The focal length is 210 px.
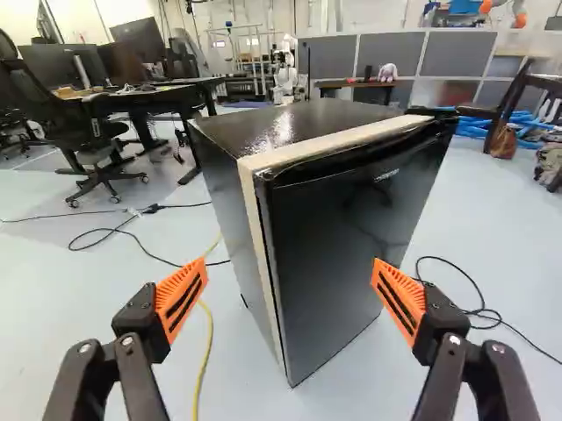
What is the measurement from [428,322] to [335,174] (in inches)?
8.87

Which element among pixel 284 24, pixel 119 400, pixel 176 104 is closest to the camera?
pixel 119 400

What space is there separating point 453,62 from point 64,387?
4.167 metres

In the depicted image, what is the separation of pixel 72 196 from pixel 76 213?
0.198 metres

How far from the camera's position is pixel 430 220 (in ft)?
4.787

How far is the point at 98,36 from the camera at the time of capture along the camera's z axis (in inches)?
165.21

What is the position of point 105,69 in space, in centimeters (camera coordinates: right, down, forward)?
(-168.5, -137.3, 185.9)

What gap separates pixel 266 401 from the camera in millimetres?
675

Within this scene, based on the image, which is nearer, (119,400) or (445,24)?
(119,400)

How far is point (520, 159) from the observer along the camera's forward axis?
2.233 m

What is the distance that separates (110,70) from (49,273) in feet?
5.960

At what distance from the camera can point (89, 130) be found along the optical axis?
1433mm

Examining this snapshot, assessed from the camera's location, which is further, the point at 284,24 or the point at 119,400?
the point at 284,24

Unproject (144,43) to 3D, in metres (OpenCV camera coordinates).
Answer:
(-1.354, -1.642, 1.900)

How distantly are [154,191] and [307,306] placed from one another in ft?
6.462

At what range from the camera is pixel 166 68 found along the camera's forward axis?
2.155m

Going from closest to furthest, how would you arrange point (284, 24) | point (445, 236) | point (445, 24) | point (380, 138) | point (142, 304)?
point (142, 304), point (380, 138), point (445, 236), point (445, 24), point (284, 24)

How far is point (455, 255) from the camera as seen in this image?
3.914ft

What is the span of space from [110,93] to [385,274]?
2.193 meters

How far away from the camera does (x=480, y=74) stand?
275.7cm

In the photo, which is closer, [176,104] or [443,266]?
[443,266]

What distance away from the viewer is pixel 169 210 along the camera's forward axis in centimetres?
162.5

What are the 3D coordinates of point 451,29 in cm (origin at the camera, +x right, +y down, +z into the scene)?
(207.3, -243.6, 257.7)
